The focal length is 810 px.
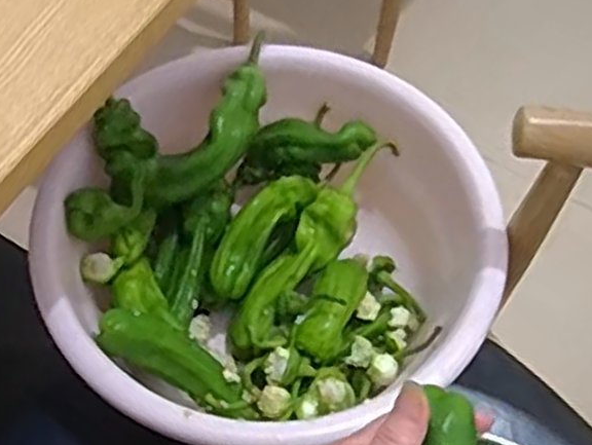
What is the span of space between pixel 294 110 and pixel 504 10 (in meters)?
1.071

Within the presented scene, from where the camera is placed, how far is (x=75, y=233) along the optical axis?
598mm

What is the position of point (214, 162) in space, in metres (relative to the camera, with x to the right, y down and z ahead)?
(-0.065, -0.046, 0.635)

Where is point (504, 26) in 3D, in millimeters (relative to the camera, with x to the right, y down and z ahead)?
(387, -366, 1621)

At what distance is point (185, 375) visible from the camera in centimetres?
56.7

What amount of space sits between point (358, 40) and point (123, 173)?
1.127 meters

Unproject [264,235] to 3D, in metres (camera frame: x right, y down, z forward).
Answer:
(-0.026, 0.011, 0.651)

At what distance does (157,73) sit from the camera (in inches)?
26.68

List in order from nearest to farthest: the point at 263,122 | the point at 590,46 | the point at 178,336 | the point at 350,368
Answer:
the point at 178,336 < the point at 350,368 < the point at 263,122 < the point at 590,46

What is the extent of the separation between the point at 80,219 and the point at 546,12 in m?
1.255

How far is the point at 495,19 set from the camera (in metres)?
1.634

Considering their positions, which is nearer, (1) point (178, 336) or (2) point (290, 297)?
(1) point (178, 336)

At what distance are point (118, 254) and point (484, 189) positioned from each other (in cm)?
28.0

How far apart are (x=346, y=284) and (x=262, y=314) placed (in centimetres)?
7.1

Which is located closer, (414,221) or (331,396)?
(331,396)

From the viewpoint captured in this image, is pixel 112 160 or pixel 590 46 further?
pixel 590 46

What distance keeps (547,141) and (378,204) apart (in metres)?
0.259

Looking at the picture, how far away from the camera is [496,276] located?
1.900 feet

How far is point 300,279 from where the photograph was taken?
656 millimetres

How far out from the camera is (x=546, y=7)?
5.311 ft

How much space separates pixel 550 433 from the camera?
0.668m

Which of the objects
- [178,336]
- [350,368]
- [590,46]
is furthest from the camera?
[590,46]

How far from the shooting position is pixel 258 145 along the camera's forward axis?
2.318ft
